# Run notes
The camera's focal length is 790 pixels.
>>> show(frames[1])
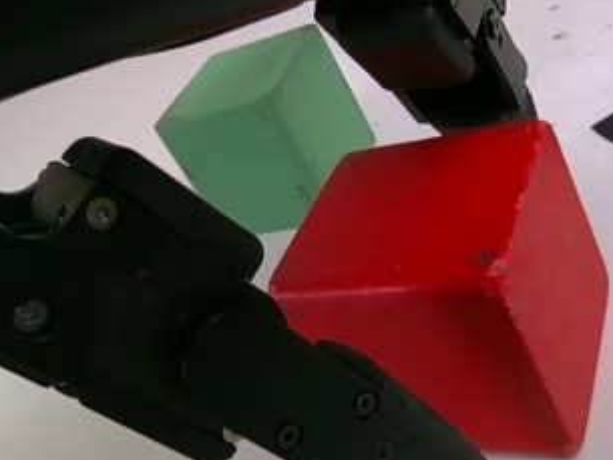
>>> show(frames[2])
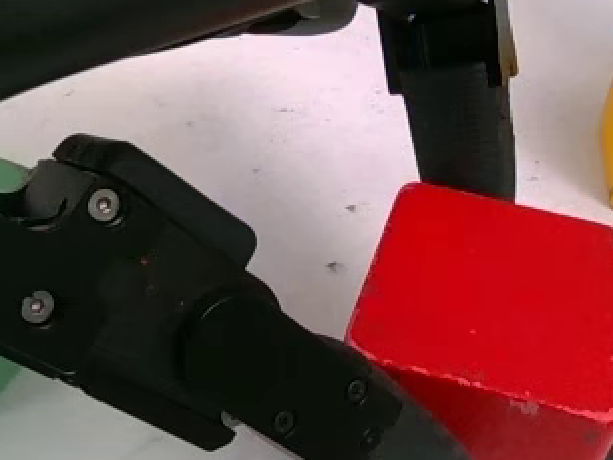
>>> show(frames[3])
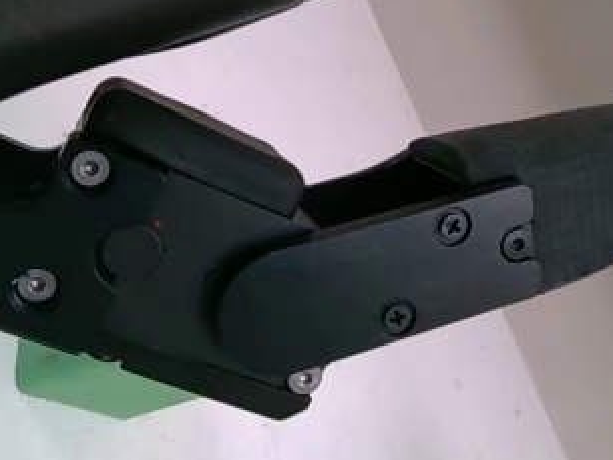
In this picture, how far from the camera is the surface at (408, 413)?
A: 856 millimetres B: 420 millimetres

B

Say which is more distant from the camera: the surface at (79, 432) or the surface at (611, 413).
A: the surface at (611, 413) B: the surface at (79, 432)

A

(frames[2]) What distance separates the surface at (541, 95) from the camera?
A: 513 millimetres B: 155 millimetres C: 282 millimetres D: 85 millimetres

C

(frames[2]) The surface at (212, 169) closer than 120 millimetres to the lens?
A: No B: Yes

A

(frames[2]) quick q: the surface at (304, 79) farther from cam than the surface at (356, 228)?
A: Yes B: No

A

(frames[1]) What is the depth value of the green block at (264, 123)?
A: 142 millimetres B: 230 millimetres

B

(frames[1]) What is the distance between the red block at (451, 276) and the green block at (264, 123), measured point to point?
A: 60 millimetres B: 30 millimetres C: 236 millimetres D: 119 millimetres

D

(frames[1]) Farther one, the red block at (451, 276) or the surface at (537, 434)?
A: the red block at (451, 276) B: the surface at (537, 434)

B

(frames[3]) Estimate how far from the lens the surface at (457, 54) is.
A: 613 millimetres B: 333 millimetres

A

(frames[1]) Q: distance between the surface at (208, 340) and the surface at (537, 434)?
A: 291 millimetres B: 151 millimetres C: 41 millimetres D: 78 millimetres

D

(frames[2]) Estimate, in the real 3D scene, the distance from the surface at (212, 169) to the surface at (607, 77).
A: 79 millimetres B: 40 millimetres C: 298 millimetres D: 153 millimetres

D

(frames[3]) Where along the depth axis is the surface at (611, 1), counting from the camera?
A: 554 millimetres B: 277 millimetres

A

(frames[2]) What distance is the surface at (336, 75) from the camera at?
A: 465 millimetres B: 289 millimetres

B

